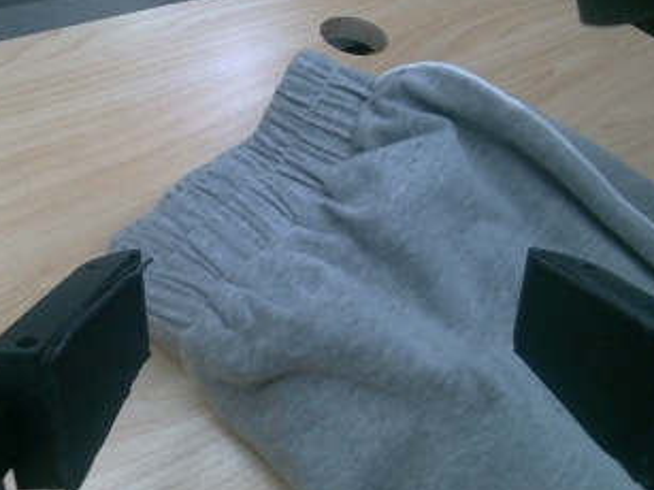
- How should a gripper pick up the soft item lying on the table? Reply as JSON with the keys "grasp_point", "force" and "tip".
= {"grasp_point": "a fold of the gathered waistband", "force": "gentle but firm", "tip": "pinch the fabric and lift slowly so it doesn't slip or snag"}
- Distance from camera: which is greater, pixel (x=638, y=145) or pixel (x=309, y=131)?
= pixel (x=638, y=145)
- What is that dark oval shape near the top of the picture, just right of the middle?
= It is a round hole cut through the wooden tabletop.
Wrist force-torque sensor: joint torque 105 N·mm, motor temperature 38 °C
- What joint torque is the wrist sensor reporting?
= The wrist sensor reports a joint torque of 105 N·mm.
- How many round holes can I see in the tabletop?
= Just one.
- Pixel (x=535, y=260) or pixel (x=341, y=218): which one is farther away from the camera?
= pixel (x=341, y=218)
